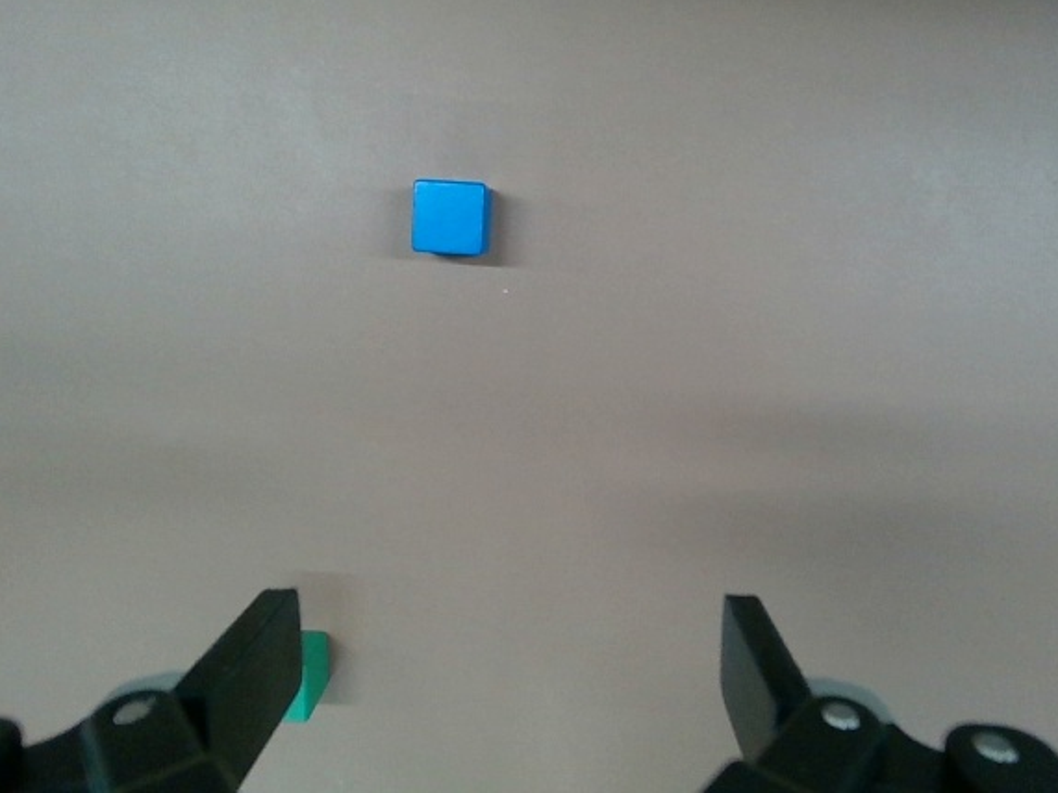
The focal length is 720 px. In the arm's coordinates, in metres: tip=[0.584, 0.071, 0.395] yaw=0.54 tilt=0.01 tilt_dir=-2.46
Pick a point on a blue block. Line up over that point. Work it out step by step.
Blue block: pixel (453, 210)
Where the gripper would land: (554, 368)
Error right in the image ~ -0.067 m
Error up in the image ~ 0.117 m
Image right, in the arm's axes = (cos(yaw), sin(yaw)) = (cos(0.54), sin(0.54)) = (0.858, 0.514)
Image up, in the arm's axes = (-sin(yaw), cos(yaw)) = (-0.514, 0.858)
Move = error right * image right + error up * image up = -0.067 * (0.858, 0.514) + 0.117 * (-0.514, 0.858) = (-0.118, 0.066) m
New position = tip + move = (0.584, 0.071) + (-0.118, 0.066) = (0.466, 0.137) m
Length of the move = sqrt((-0.118)**2 + 0.066**2) = 0.135 m
Already lined up (within 0.02 m)? 0.135 >= 0.02, so no
